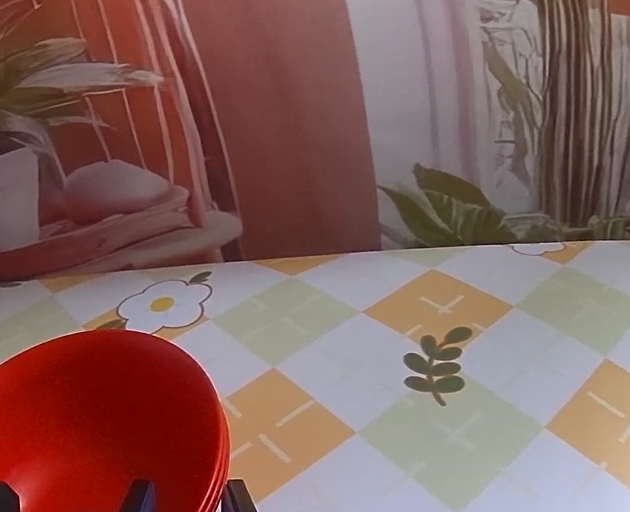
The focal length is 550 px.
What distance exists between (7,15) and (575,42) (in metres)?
0.421

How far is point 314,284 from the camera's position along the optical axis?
0.316 meters

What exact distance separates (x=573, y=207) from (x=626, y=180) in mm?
60

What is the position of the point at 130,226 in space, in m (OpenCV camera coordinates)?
(-0.155, -0.028, 0.454)

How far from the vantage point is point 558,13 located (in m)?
0.369

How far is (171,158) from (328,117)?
0.419 ft

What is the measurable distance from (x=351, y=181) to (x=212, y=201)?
4.52 inches

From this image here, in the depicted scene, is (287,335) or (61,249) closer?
(287,335)

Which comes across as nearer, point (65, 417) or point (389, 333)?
point (65, 417)

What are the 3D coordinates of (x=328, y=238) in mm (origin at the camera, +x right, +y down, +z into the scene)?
(11, -15, 474)

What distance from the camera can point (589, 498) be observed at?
18.2 cm

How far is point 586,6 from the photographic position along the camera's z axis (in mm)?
365

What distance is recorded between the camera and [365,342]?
26.9 centimetres

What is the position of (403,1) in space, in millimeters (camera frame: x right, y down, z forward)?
(71, -184, 370)

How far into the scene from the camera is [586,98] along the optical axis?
1.339 ft

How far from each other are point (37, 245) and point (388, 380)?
343mm

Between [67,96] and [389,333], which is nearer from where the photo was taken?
[389,333]

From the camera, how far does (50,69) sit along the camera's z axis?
368mm

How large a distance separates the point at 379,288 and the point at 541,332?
0.093m

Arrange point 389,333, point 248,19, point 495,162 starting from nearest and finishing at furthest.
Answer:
1. point 389,333
2. point 248,19
3. point 495,162

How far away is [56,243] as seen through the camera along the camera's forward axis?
0.445 meters

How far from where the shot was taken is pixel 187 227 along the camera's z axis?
1.509 feet

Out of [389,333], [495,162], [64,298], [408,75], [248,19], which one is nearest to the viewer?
[389,333]
